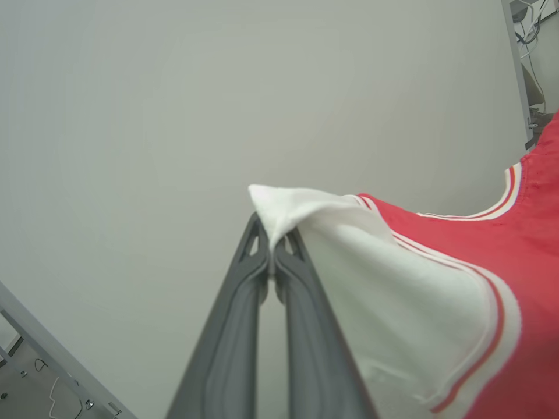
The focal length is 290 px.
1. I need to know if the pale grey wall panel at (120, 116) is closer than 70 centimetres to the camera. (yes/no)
yes
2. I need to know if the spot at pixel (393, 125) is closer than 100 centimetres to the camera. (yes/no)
yes
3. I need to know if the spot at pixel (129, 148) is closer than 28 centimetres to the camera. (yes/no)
no
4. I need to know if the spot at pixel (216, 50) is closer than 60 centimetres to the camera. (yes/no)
yes
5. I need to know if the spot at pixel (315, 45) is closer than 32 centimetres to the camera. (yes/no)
no
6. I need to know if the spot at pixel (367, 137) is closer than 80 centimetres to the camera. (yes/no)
yes
